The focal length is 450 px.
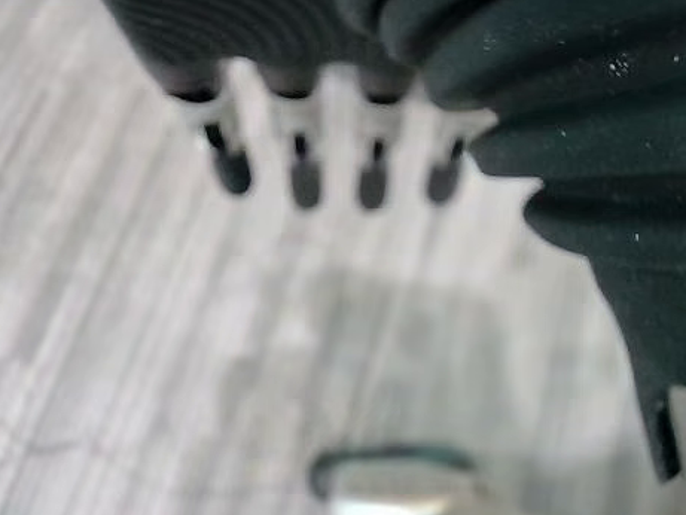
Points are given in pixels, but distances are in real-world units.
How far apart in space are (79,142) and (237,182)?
556 millimetres

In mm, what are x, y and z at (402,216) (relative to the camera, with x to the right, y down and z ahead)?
(75, -51, 582)

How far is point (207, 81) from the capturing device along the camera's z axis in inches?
4.03

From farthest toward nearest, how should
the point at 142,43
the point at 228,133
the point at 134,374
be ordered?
the point at 134,374 > the point at 228,133 > the point at 142,43

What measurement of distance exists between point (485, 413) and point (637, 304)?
0.490 m

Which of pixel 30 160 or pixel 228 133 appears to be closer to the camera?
pixel 228 133

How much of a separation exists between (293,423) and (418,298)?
8.28 inches

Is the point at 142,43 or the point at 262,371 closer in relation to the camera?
the point at 142,43

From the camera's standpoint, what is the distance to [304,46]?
0.090 metres

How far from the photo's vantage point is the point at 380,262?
562mm

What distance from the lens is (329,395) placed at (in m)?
0.510

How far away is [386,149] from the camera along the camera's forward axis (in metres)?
0.150

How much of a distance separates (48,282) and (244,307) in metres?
0.244

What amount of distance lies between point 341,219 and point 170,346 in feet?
0.855

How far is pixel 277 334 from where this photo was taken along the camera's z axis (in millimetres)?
528

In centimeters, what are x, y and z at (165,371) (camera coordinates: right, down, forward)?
(-20.7, 13.3, 50.8)

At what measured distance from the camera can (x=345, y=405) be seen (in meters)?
0.508

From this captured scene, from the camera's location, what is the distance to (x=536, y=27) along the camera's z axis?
55mm

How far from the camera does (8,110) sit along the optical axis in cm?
59.9

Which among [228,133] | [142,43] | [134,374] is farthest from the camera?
[134,374]

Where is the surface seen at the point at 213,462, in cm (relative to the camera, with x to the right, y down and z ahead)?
(-14.5, 22.9, 48.0)

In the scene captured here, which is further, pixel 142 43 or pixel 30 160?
pixel 30 160

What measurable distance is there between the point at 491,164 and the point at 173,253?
527 mm
